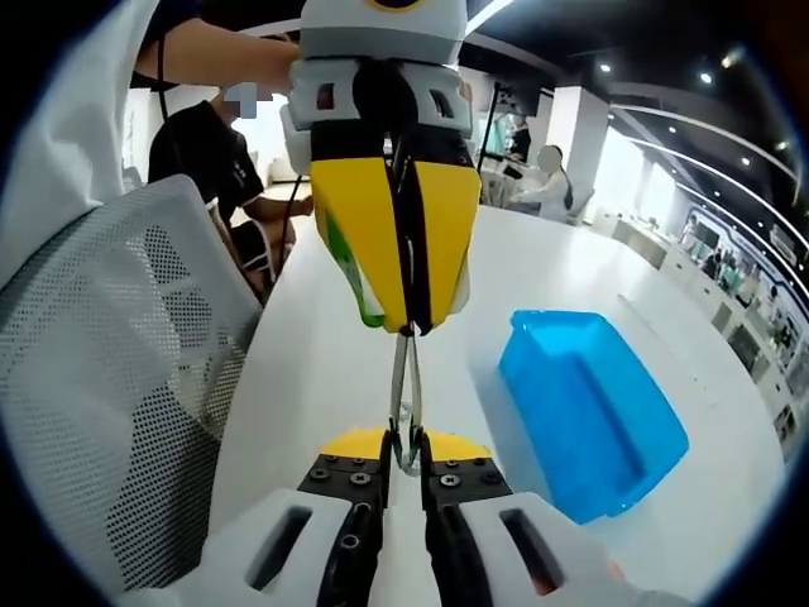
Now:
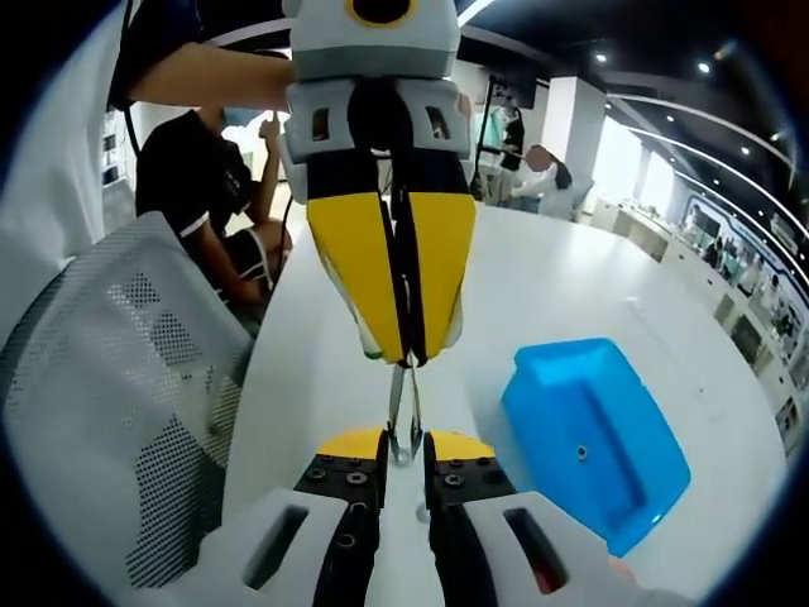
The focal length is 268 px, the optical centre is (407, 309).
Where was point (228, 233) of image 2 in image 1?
[233, 224]
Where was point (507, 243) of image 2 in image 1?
[506, 238]
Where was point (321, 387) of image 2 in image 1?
[326, 347]
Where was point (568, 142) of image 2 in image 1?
[570, 150]
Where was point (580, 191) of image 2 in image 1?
[581, 200]
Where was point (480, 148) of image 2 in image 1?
[484, 154]
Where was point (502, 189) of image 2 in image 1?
[504, 196]
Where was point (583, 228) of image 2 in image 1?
[582, 231]
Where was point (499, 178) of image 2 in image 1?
[502, 185]
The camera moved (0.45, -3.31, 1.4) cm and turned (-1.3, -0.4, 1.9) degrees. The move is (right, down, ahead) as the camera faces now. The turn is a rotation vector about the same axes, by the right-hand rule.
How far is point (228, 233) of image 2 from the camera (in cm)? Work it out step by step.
In image 1: (233, 224)
Lens distortion: too large to triangulate
Estimated depth: about 67.7 cm
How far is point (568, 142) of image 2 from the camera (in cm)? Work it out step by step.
In image 1: (570, 150)
Lens distortion: too large to triangulate
Estimated depth: about 278.5 cm
